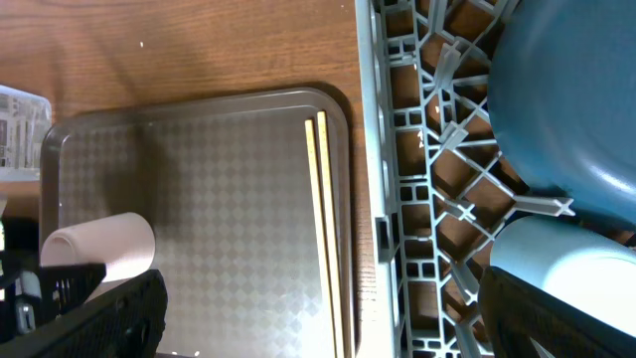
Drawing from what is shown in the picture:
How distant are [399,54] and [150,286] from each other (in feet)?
0.910

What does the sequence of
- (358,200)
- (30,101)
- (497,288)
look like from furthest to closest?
1. (30,101)
2. (358,200)
3. (497,288)

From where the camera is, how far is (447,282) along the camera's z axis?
11.18 inches

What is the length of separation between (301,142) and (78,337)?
0.278m

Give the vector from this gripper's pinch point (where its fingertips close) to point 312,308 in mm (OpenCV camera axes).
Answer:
(-2, 96, 225)

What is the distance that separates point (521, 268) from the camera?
19.9 centimetres

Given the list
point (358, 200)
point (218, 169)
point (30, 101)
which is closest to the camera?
point (358, 200)

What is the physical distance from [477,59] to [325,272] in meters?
0.235

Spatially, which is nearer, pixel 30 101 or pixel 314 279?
pixel 314 279

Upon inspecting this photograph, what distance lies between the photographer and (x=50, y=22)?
17.53 inches

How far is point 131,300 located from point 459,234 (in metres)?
0.270

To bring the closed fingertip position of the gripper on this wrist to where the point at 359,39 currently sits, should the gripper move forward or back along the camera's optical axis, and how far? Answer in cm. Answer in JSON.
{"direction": "forward", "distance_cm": 12.2}

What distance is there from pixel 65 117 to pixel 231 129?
0.845ft

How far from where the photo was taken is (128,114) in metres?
0.395

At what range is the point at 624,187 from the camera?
175 mm

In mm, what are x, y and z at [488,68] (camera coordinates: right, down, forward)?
(148, -93, 273)

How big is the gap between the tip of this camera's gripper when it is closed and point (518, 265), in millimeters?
172

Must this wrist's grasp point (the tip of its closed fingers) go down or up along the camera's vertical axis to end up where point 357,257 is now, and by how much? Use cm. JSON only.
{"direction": "down", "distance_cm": 4.2}

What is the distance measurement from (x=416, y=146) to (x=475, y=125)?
0.168 feet

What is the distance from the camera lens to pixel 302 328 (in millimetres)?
322

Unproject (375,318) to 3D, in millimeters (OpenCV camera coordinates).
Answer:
(56, 133, 302)

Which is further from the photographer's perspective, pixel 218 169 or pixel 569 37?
pixel 218 169

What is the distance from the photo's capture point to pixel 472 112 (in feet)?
0.867

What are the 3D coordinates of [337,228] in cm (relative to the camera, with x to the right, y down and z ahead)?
(2.2, 4.9, 31.2)

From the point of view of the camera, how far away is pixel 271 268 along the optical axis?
334 mm

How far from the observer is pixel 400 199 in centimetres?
29.2

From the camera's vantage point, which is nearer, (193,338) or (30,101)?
(193,338)
